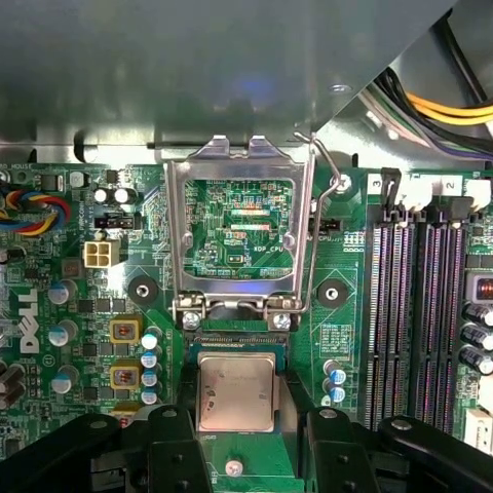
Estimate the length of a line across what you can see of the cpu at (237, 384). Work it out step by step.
True span ≈ 3.1 cm
Edges: (237, 431), (238, 352)
Apparent span = √((238 − 237)² + (431 − 352)²) = 79 px
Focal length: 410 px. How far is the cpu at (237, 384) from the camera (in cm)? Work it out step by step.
Distance from the camera = focal length × true span ÷ apparent span = 410 × 3.1 ÷ 79 = 16.1 cm
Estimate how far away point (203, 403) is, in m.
0.157
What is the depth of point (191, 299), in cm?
15.9
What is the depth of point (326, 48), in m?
0.066
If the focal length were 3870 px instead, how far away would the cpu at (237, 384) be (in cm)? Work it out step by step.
Distance from the camera = focal length × true span ÷ apparent span = 3870 × 3.1 ÷ 79 = 151.9 cm
